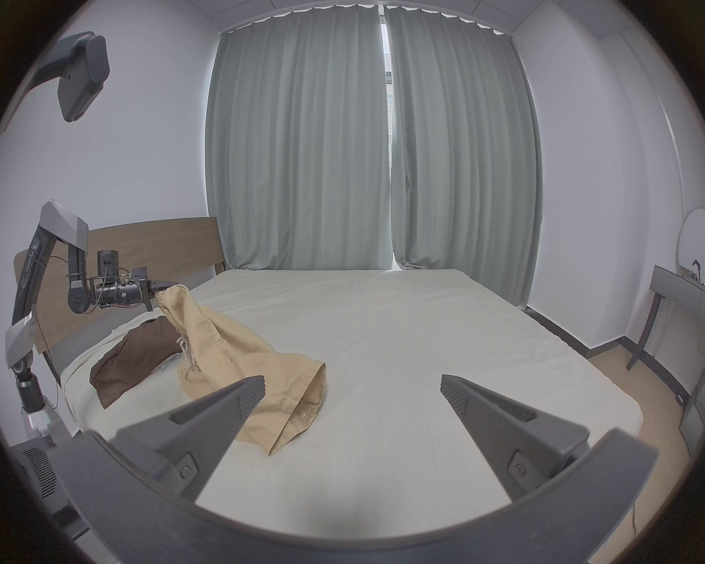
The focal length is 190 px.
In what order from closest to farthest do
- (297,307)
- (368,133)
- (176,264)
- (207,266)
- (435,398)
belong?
1. (435,398)
2. (297,307)
3. (176,264)
4. (368,133)
5. (207,266)

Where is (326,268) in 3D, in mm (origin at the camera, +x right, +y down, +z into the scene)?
(-209, -112, 1505)

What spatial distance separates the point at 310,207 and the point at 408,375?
1.290m

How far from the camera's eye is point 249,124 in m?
1.115

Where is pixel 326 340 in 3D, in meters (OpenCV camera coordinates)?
(-0.084, 0.185, 0.594)

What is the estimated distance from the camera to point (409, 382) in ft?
1.360

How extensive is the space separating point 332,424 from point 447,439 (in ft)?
0.723

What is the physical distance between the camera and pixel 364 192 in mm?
1289

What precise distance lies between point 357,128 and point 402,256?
1009 millimetres

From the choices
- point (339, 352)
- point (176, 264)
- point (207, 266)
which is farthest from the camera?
point (207, 266)

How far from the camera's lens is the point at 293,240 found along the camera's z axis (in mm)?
1437

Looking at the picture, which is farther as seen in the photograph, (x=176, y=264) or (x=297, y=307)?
(x=176, y=264)

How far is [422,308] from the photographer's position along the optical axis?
794 mm

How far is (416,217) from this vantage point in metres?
1.306

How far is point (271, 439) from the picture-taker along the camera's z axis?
268 millimetres

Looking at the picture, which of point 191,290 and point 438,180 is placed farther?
point 438,180

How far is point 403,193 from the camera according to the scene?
126.1 centimetres

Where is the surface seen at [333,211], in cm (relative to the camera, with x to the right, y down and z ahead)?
(-14.0, -52.2, 135.0)

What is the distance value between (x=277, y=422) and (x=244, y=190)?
1598 mm

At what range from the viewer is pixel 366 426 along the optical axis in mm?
313

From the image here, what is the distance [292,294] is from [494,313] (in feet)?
3.206

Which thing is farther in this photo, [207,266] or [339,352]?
[207,266]

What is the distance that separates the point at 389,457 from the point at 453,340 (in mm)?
427
